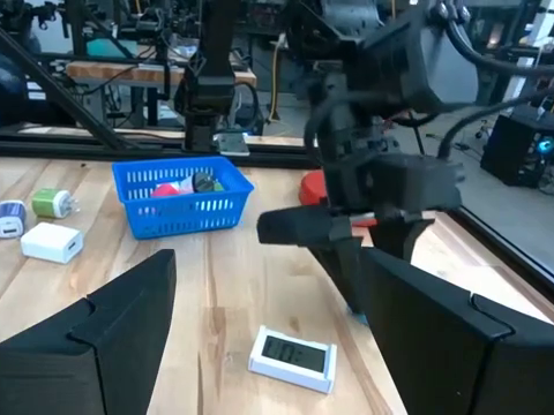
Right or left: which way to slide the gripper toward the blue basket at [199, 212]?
left
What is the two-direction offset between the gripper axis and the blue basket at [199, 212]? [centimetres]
left by 6, down by 10
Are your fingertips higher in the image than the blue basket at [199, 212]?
no
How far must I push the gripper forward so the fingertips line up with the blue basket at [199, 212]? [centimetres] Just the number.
30
